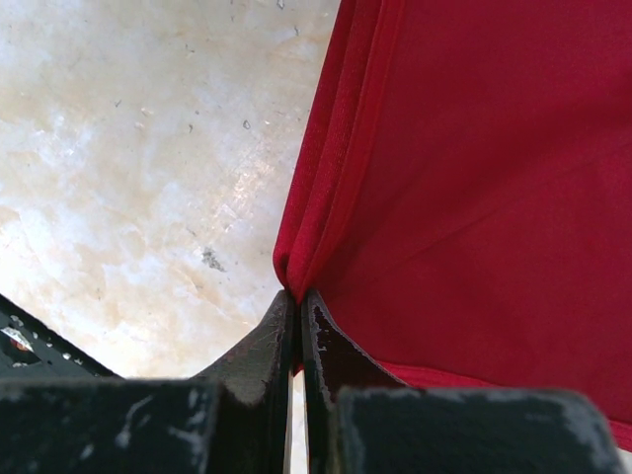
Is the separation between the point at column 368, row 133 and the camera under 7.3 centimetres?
nope
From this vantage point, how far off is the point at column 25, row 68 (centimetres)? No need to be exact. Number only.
17
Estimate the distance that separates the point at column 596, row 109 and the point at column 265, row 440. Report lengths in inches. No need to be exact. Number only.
7
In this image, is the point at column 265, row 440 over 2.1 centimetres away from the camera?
yep
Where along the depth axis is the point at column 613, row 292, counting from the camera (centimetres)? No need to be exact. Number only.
17
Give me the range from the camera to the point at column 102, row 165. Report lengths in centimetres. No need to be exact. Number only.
18
